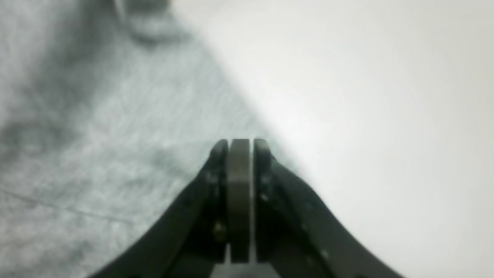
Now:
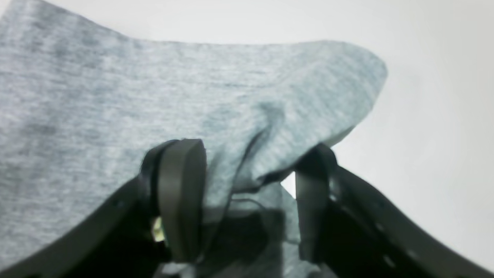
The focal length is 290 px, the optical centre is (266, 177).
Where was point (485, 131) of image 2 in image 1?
[384, 58]
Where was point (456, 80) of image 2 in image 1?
[360, 19]
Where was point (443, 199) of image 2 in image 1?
[353, 114]
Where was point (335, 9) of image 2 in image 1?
out of view
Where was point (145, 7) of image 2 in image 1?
out of view
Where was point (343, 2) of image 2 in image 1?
out of view
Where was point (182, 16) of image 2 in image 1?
out of view
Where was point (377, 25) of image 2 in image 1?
out of view
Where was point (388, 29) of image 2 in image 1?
out of view
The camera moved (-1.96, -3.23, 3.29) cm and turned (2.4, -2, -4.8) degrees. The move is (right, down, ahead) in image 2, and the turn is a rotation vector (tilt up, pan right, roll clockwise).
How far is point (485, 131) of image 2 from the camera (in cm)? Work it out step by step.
Match in image 1: (384, 58)
Lens distortion: small
Corrected for the turn = (384, 58) rotated by (-2.4, 2, 4.8) degrees = (403, 81)
Shift in x = 403 − 485 = -82 px
Pixels from centre = 403 − 266 = 137 px
Depth = (focal length × move right − pixels from centre × move ahead) / shift = (290 × (-1.96) − 137 × 3.29) / (-82) = (-568.4 − 450.73) / (-82) = -1019.13 / (-82) = 12.4 cm
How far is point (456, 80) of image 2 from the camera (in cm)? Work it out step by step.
Match in image 1: (360, 19)
Lens distortion: small
Corrected for the turn = (360, 19) rotated by (-2.4, 2, 4.8) degrees = (382, 41)
Shift in x = 382 − 456 = -74 px
Pixels from centre = 382 − 266 = 116 px
Depth = (focal length × move right − pixels from centre × move ahead) / shift = (290 × (-1.96) − 116 × 3.29) / (-74) = (-568.4 − 381.64) / (-74) = -950.04 / (-74) = 12.8 cm
